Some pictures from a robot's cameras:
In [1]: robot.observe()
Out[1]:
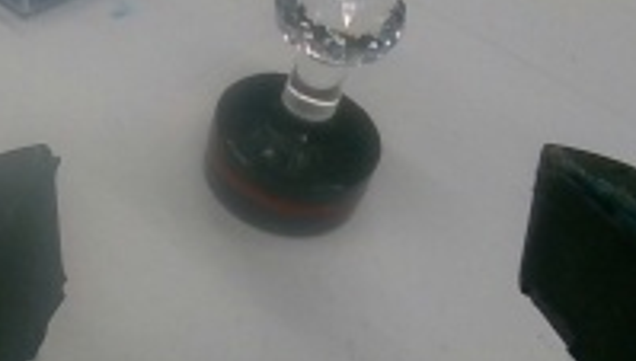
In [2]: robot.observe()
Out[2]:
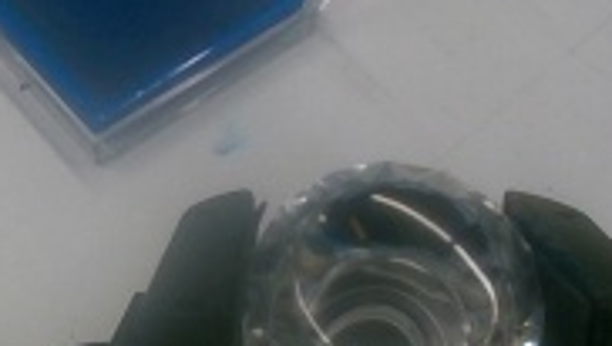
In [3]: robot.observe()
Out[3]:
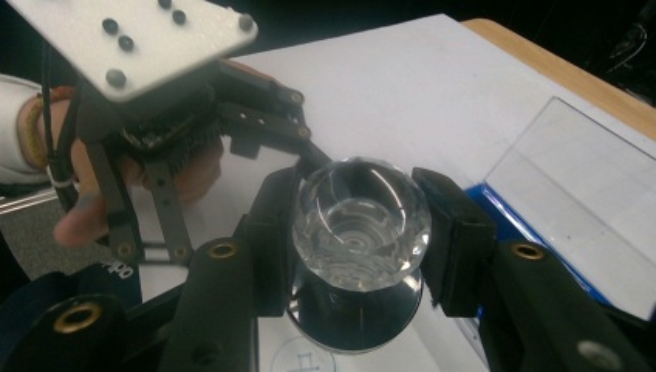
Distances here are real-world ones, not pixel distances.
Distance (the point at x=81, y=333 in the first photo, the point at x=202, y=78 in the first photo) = 11.4 centimeters
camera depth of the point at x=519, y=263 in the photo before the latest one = 8.7 centimeters
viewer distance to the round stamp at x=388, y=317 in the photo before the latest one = 8.9 centimeters
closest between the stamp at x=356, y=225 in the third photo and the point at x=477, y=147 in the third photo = The stamp at x=356, y=225 in the third photo
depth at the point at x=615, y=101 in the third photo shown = 42.2 centimeters
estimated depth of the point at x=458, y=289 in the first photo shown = 22.0 centimeters
